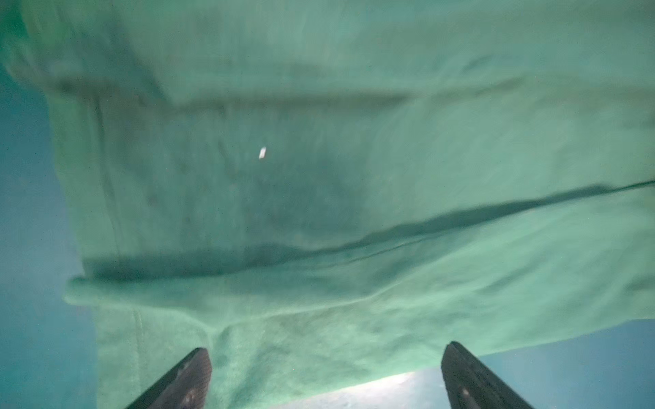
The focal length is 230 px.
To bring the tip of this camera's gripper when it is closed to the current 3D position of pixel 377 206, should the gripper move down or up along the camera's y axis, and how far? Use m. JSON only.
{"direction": "up", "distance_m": 0.054}

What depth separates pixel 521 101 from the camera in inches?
5.66

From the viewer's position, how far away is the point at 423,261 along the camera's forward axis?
0.503ft

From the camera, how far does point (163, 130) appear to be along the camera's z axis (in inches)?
4.90

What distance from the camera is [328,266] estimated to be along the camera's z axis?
0.482ft

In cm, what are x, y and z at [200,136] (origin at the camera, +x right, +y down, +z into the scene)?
(-6.8, -3.9, 12.7)

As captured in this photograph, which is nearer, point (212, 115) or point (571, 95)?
point (212, 115)

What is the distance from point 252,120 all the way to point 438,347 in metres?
0.190

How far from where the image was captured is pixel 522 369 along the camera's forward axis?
179 mm

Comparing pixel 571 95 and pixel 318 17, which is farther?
pixel 571 95

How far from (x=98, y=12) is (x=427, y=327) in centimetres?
25.5

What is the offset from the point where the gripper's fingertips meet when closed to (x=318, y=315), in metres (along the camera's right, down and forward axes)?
(-0.002, 0.013, 0.057)

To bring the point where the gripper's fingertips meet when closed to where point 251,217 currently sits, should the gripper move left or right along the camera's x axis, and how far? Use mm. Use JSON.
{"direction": "left", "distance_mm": 42}

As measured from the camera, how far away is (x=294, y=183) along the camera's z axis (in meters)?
0.137

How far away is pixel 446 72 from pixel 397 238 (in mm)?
98

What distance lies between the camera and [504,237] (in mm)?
157

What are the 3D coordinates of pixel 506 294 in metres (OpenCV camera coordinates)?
(0.132, 0.055, 0.165)

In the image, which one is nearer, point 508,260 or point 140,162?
point 140,162

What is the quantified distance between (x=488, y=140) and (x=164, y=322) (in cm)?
22.8

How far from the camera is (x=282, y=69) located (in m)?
0.126

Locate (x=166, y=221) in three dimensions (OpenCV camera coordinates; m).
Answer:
(-0.090, 0.005, 0.132)

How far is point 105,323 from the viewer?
13.6 cm

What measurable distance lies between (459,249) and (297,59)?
5.91 inches

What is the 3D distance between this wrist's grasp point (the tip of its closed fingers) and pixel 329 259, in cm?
5.7

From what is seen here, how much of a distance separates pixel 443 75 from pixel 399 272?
0.117 metres
